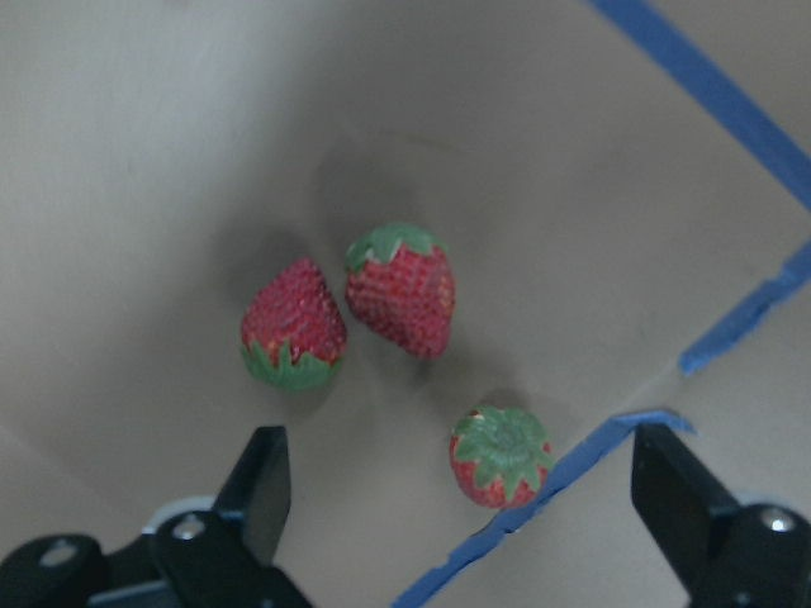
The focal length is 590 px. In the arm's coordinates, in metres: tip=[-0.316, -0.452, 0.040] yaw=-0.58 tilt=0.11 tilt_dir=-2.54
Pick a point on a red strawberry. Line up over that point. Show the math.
Red strawberry: at (294, 329)
Spot straight below the gripper: (457, 380)
Error right in the picture ≈ -0.046 m
Error up in the picture ≈ 0.027 m
Picture right, in the arm's axes = (cos(yaw), sin(yaw)) = (cos(-0.58), sin(-0.58)) = (0.836, -0.548)
Picture up, in the arm's axes = (-sin(yaw), cos(yaw)) = (0.548, 0.836)
Move = error right × picture right + error up × picture up = -0.046 × (0.836, -0.548) + 0.027 × (0.548, 0.836) = (-0.024, 0.048) m
Target = tip + move = (-0.316, -0.452) + (-0.024, 0.048) = (-0.340, -0.404) m
Length of the move = √((-0.024)² + 0.048²) = 0.054 m
Already lined up (within 0.02 m)? 0.054 ≥ 0.02, so no
